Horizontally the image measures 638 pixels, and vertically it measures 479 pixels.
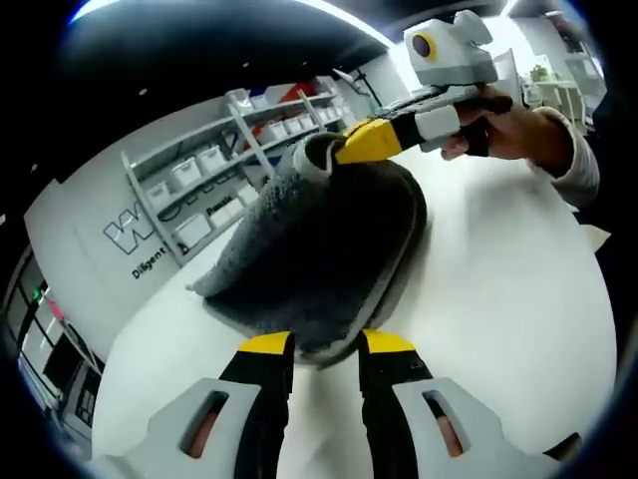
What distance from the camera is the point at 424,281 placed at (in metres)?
0.15

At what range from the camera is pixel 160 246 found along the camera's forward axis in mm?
2035

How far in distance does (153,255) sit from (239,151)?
1994 millimetres

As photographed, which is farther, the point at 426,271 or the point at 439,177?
the point at 439,177

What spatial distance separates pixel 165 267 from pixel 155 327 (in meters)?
2.30

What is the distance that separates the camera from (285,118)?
11.775 feet

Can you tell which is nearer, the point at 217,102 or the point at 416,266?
the point at 416,266

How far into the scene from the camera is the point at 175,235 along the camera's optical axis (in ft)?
6.46

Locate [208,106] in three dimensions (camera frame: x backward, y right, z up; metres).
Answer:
(-2.564, -1.855, 2.125)

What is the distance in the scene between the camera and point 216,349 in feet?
0.63

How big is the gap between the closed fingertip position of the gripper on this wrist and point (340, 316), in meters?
0.03

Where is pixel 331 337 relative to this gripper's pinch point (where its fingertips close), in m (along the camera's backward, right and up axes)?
(-0.008, 0.008, -0.018)

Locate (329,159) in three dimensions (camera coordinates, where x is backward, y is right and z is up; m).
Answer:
(-0.136, 0.004, 0.053)

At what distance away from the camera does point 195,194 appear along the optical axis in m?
2.42

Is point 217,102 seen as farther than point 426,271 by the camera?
Yes

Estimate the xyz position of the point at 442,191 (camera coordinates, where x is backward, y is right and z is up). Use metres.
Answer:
(-0.252, 0.163, 0.063)

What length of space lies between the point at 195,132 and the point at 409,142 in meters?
2.59

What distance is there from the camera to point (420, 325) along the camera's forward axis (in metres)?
0.12

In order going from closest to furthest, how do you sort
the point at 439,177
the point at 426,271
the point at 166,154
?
the point at 426,271
the point at 439,177
the point at 166,154

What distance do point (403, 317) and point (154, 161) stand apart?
8.615 feet

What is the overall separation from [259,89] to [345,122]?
2195 mm

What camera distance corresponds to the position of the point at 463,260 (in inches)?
5.56

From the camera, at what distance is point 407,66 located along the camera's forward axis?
3883 millimetres

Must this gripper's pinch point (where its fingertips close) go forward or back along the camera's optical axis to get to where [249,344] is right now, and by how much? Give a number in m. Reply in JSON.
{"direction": "back", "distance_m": 0.036}

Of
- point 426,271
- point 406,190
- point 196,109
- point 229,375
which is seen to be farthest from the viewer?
point 196,109

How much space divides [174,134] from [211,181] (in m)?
0.98

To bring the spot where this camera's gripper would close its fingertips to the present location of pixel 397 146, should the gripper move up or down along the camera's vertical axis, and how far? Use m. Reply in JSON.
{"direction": "up", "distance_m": 0.111}
